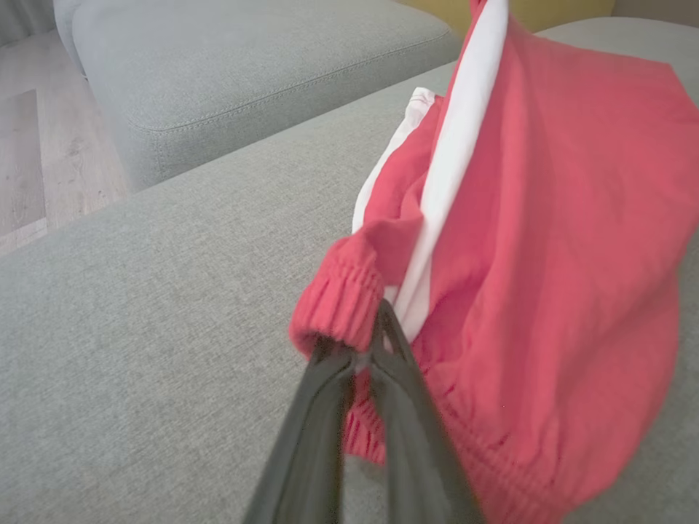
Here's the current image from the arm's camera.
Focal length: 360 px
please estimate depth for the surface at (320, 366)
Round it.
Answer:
3 inches
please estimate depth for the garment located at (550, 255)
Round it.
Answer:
5 inches
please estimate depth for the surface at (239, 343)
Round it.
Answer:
6 inches
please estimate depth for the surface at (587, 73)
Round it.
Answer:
9 inches
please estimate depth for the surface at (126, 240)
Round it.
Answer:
9 inches
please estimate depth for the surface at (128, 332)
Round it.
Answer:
7 inches
